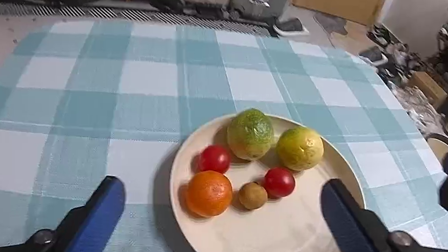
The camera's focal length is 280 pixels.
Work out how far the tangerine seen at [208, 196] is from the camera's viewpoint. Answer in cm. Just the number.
21.8

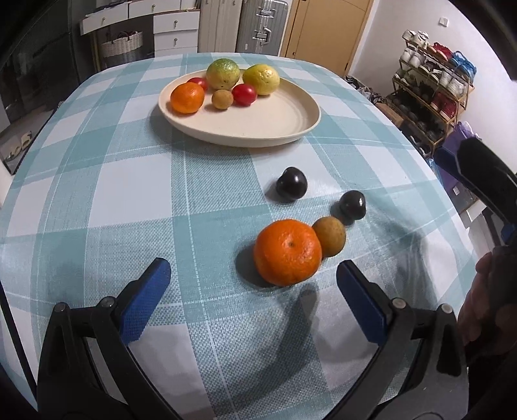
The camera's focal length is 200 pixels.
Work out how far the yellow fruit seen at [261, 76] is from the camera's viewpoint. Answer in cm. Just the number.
22.7

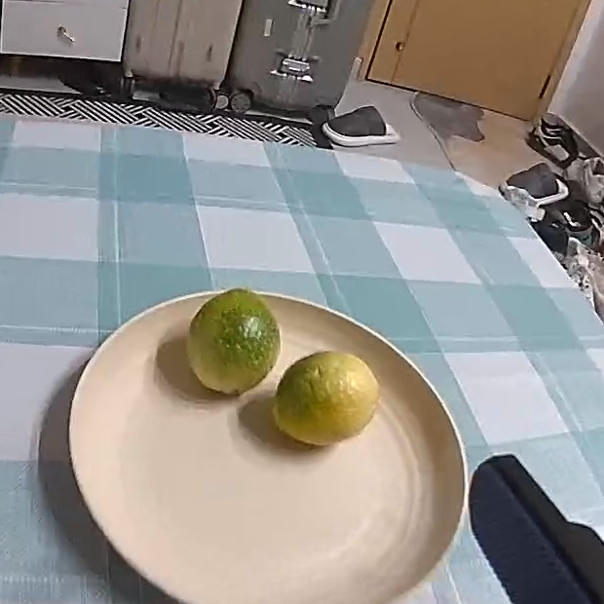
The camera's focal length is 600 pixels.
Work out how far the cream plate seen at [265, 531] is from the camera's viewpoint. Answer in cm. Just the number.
26.2

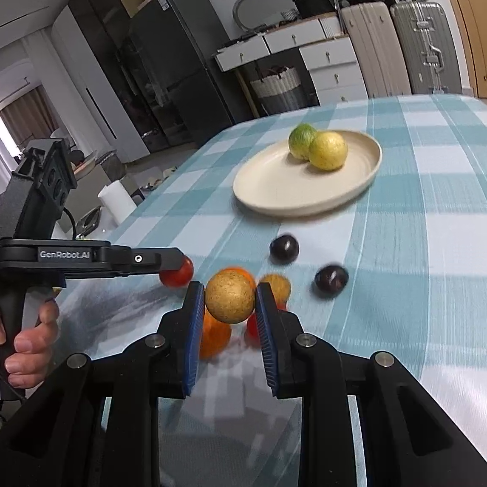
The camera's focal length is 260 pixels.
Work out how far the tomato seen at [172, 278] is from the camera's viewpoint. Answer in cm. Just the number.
22.0

